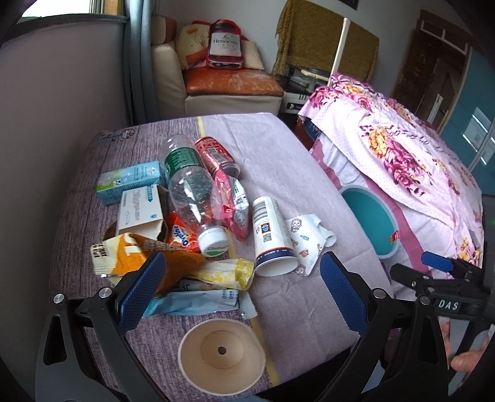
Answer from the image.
Question: In the picture, would the paper cup at 275,256 be moved right or left to get to the blue carton at 112,183?
Answer: left

Question: Compared with the paper cup at 275,256, is the blue carton at 112,183 down or up in the picture?
Answer: up

Question: In the robot's view, is the paper cup at 275,256 wider than 1 inch?
Answer: yes

